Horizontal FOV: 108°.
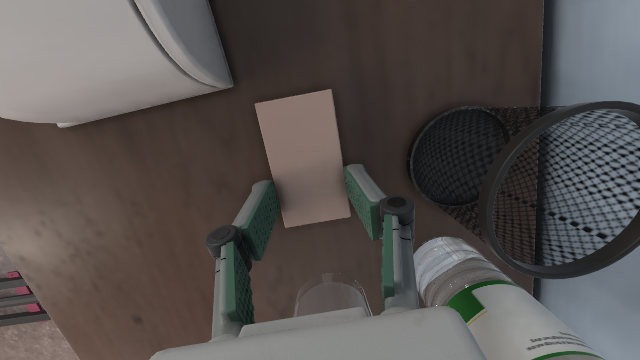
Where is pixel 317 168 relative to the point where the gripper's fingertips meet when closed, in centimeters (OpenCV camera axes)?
(0.4, -1.8, 0.5)

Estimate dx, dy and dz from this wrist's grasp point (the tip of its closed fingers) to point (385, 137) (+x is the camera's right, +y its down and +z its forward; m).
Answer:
(0.059, -0.044, 0.033)

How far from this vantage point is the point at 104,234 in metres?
0.21

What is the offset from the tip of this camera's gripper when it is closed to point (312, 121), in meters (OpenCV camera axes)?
(0.001, -0.048, -0.005)

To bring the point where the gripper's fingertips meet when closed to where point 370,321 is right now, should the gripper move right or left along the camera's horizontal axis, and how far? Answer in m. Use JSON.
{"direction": "right", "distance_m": 0.018}

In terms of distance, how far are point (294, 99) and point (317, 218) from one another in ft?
0.28

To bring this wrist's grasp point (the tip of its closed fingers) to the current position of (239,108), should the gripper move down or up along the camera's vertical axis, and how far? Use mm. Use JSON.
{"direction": "up", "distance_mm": 66}

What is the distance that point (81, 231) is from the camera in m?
0.21

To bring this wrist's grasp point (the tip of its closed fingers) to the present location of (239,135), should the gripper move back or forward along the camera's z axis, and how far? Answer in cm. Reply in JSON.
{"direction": "forward", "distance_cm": 3.0}

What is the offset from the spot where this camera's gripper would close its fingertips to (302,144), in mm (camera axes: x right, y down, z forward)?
(-6, -34, -1)

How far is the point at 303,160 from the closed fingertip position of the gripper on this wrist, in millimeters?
24

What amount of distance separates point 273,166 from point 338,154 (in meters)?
0.04

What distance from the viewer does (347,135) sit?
7.46 inches

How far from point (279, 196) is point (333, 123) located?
0.207 feet

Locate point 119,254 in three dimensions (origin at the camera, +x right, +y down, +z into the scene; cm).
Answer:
(-18.5, 6.9, 21.7)

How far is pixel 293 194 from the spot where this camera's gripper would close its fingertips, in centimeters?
1.6

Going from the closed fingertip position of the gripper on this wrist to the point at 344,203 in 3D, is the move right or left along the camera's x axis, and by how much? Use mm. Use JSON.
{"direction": "right", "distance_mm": 24}

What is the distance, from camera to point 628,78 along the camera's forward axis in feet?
0.47

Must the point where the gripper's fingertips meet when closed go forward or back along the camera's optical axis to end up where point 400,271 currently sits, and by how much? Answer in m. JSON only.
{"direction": "back", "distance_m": 0.077}

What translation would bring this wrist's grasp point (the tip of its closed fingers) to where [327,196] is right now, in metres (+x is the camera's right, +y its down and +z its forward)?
(0.011, 0.002, 0.011)
